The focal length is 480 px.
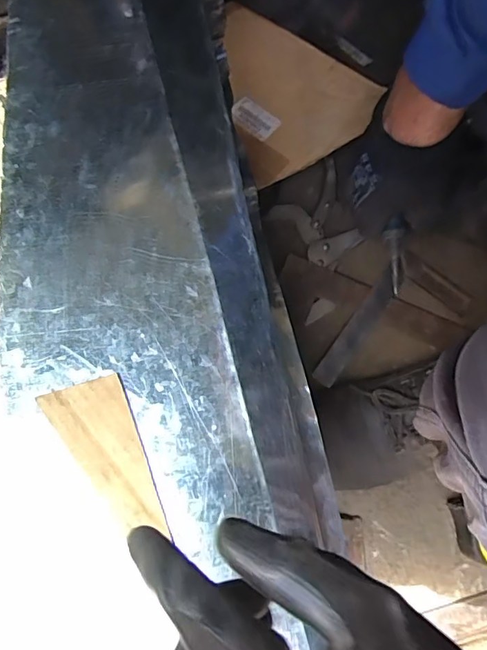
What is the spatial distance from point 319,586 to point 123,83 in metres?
0.357

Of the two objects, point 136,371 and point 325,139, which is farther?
point 325,139

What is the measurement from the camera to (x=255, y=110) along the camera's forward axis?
0.615 m

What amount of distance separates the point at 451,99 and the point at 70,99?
0.935 feet

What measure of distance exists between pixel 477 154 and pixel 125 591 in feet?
2.086

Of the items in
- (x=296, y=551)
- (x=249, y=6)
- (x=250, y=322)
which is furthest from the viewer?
(x=249, y=6)

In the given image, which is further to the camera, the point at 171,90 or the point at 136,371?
the point at 171,90

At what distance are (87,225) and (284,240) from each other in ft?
1.044

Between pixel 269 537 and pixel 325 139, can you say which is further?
pixel 325 139

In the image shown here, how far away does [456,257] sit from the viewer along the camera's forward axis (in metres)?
0.647

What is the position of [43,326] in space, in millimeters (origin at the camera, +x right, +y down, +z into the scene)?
(-142, 0, 330)

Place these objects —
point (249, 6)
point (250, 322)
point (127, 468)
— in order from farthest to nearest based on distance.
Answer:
point (249, 6)
point (250, 322)
point (127, 468)

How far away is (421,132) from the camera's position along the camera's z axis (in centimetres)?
38.9

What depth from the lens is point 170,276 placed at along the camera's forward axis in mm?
343

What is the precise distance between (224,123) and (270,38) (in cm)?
35.6

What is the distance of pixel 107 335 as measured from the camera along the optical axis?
332 millimetres

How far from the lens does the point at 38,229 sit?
34.2 cm

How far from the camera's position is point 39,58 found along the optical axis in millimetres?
363

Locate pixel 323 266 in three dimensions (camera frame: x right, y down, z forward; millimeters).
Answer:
(97, -73, 612)

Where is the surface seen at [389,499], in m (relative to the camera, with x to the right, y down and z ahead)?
(0.169, 0.205, 0.588)

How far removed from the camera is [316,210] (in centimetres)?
63.3

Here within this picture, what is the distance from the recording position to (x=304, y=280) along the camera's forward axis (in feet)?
1.997

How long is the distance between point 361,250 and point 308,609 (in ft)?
1.624
